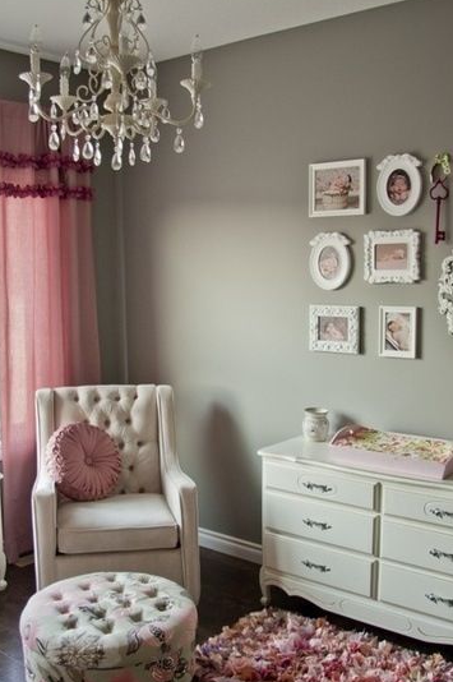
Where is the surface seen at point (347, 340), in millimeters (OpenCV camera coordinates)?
(579, -2, 3508)

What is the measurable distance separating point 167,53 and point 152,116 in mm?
2102

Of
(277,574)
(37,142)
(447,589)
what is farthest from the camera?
(37,142)

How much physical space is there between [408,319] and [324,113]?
42.3 inches

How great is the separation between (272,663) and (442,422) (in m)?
1.26

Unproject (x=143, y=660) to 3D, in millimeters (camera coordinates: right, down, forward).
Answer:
(-271, 1043, 2378)

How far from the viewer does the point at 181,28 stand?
11.7 ft

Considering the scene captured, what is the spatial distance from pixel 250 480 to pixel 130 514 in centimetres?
87

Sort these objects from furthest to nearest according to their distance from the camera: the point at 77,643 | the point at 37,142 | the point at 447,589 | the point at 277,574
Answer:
1. the point at 37,142
2. the point at 277,574
3. the point at 447,589
4. the point at 77,643

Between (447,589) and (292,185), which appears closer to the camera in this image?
(447,589)

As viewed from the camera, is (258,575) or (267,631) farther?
(258,575)

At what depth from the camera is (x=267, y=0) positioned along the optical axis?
3.19 meters

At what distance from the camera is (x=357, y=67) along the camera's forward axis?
339cm

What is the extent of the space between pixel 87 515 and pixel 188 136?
2107 mm

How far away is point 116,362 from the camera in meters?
4.55

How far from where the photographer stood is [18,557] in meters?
3.92

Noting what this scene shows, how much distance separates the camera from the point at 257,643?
297cm

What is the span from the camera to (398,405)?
11.1 feet

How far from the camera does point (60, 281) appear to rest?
161 inches

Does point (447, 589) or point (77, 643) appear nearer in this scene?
point (77, 643)

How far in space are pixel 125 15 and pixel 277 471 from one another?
6.54 ft

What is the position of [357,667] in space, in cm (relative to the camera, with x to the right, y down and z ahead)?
(50, 124, 276)

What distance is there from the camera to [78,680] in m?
2.38
